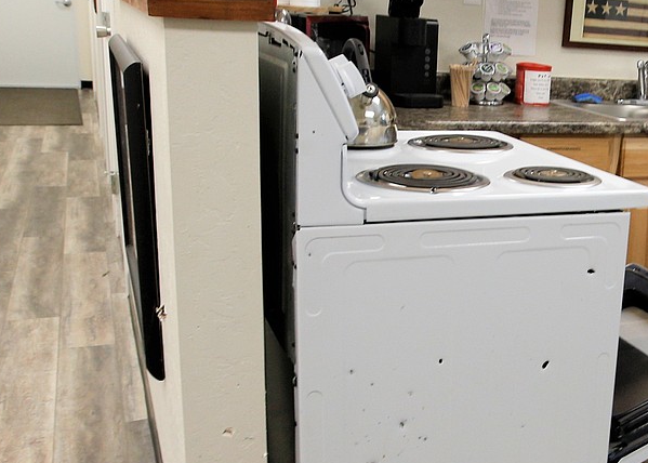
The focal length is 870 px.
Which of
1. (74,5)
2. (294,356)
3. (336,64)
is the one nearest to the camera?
(294,356)

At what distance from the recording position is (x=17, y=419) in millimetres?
2675

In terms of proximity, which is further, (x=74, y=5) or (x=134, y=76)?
(x=74, y=5)

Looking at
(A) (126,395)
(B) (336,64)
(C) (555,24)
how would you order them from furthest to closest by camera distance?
(C) (555,24)
(A) (126,395)
(B) (336,64)

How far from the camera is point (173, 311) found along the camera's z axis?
4.78 ft

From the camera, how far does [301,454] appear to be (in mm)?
1479

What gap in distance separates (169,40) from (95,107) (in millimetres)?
8133

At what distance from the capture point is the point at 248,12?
1288 millimetres

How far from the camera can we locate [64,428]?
2.62 m

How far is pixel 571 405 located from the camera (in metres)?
1.62

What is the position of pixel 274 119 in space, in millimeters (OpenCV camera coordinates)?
(-85, -198, 1589)

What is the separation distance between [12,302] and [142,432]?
1.33 meters

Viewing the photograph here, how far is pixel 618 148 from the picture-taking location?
287 centimetres

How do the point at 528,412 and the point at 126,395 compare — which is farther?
the point at 126,395

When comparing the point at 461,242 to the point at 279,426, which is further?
the point at 279,426

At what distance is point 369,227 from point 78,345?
6.83 feet

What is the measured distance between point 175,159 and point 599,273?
0.79 meters

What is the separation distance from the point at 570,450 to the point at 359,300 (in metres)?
0.57

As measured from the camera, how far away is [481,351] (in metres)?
1.53

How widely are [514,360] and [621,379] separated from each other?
1.63 ft

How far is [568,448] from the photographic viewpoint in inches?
64.8

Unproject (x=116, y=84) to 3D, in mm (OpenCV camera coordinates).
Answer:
(-472, -335, 2113)

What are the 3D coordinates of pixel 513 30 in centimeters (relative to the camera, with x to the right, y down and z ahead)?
(75, -80, 343)
